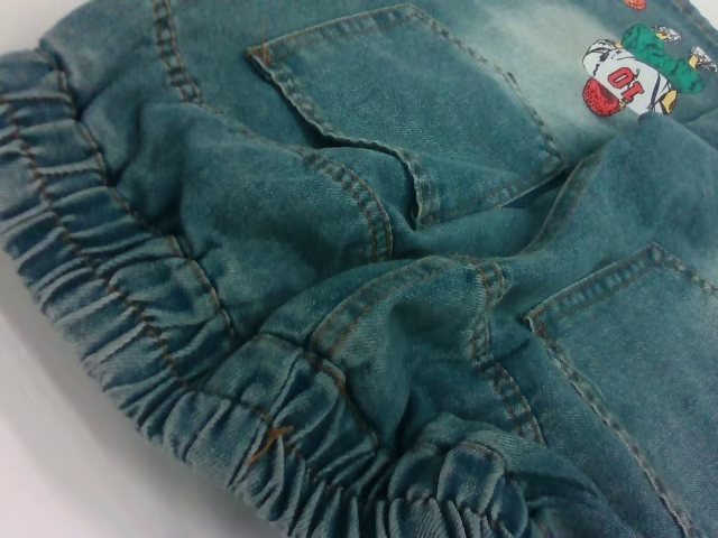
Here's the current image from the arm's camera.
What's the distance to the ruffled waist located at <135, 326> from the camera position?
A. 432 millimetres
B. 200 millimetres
B
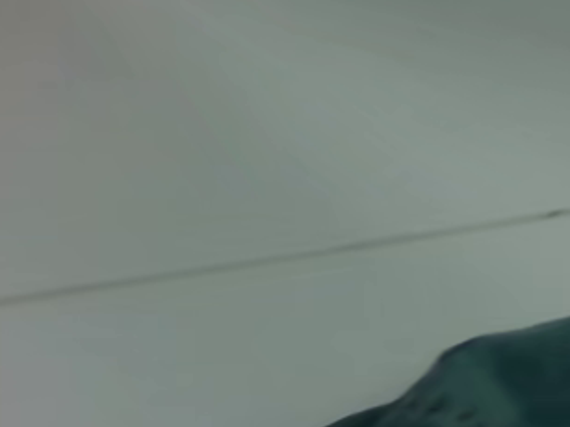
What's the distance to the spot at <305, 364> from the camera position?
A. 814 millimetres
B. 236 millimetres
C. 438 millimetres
C
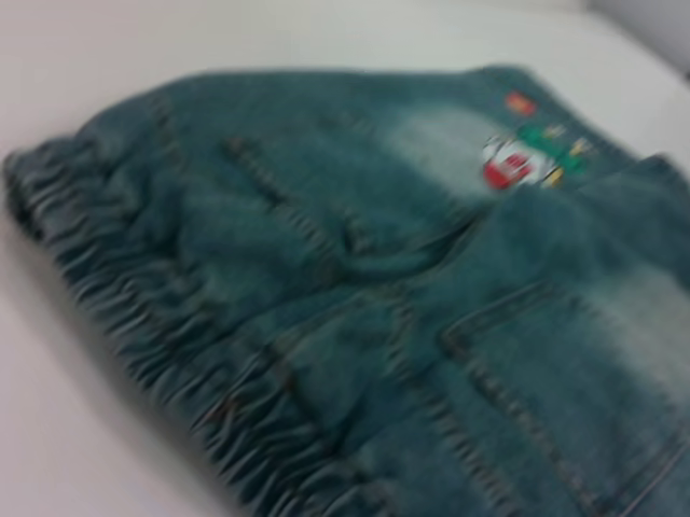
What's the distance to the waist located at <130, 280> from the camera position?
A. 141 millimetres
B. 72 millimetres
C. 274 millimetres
C
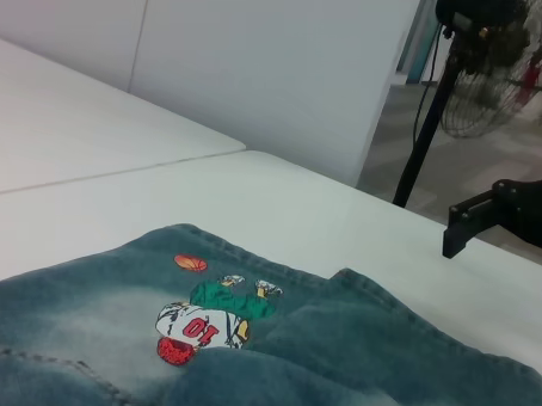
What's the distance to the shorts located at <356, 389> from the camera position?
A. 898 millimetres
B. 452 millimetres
B
